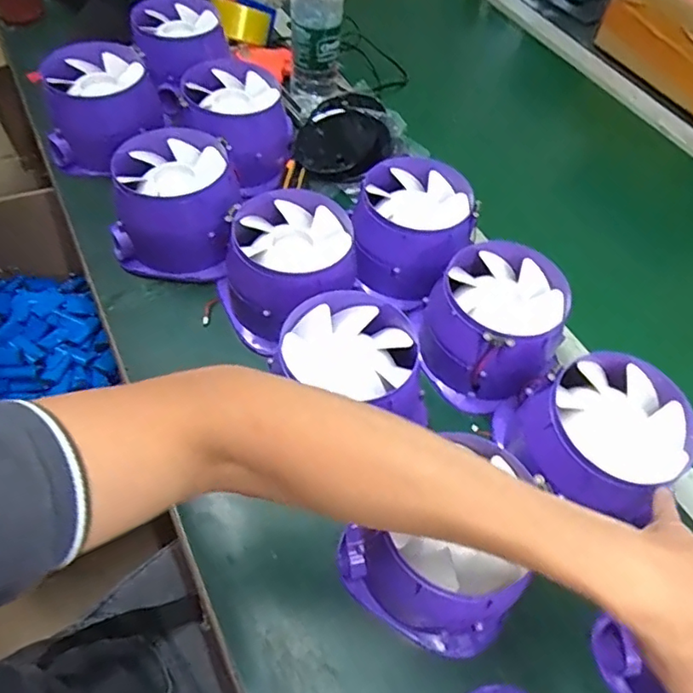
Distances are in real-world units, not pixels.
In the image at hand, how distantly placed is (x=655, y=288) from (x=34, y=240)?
3.758 feet

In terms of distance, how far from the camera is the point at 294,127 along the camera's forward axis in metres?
0.75

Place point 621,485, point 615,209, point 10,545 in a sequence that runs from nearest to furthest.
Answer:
point 10,545, point 621,485, point 615,209

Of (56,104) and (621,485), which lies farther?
(56,104)

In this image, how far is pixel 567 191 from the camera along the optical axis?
111.1cm

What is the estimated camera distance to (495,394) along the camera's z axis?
0.54 m

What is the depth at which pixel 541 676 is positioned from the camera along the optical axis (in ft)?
1.37

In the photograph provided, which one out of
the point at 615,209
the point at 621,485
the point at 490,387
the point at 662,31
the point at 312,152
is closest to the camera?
the point at 621,485

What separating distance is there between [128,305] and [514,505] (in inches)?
16.99

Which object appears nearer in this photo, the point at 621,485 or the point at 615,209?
the point at 621,485

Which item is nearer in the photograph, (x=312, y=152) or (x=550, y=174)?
(x=312, y=152)

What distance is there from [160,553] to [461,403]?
15.20 inches

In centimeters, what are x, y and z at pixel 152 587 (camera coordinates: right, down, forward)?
(-20.7, 25.8, 61.3)

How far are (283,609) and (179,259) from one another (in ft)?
1.14

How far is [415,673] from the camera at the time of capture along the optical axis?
1.370ft

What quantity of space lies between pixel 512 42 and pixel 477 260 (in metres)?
0.87

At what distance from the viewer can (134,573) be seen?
628 millimetres

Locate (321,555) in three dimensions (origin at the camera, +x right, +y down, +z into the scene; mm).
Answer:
(-20, 168, 463)

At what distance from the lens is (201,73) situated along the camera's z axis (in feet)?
2.16

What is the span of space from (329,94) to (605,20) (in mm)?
509

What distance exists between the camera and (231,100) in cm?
67.6

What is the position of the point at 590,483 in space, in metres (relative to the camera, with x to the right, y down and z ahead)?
(0.182, 0.103, 0.429)

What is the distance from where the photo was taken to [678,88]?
87.5 cm
